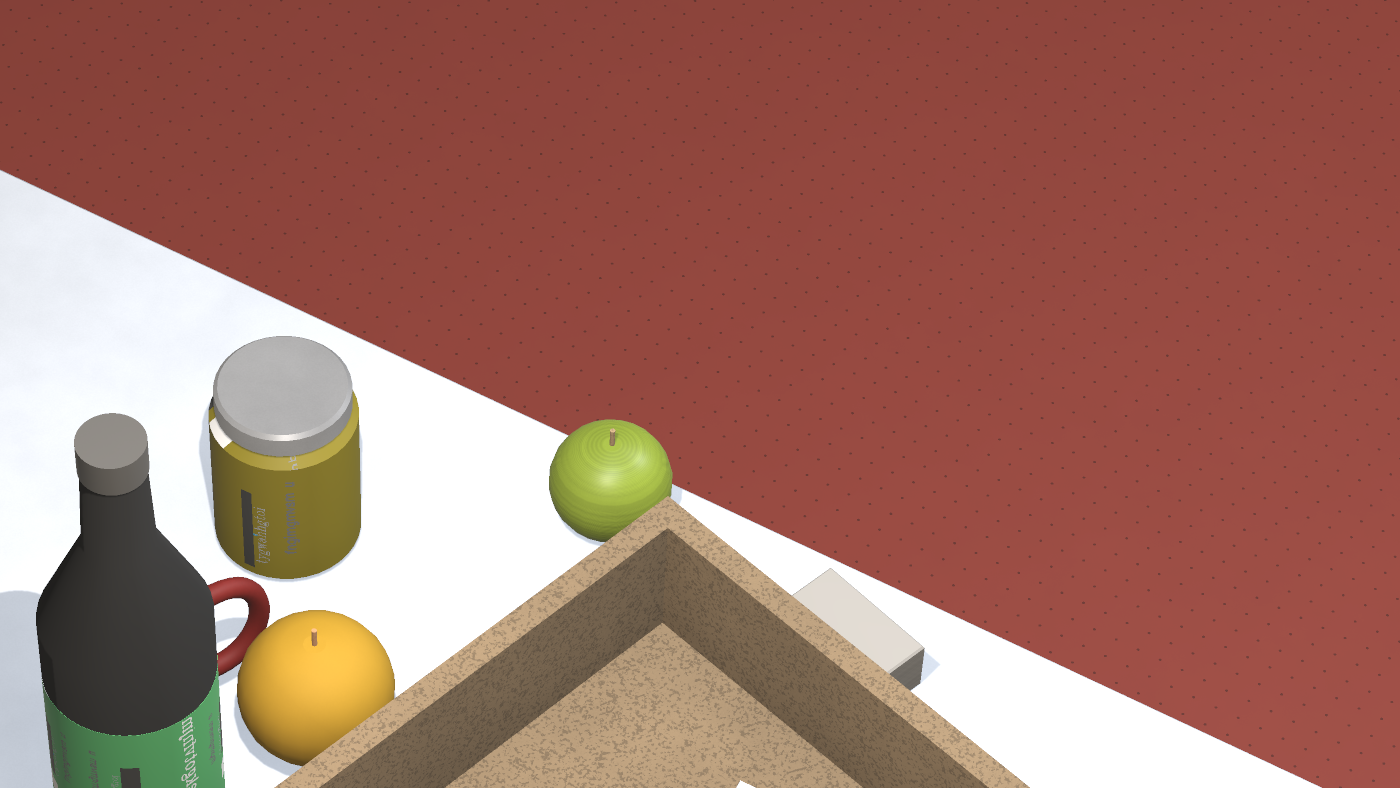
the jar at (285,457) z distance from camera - 2.2 m.
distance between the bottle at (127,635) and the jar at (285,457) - 0.2 m.
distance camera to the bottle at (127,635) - 2.0 m.
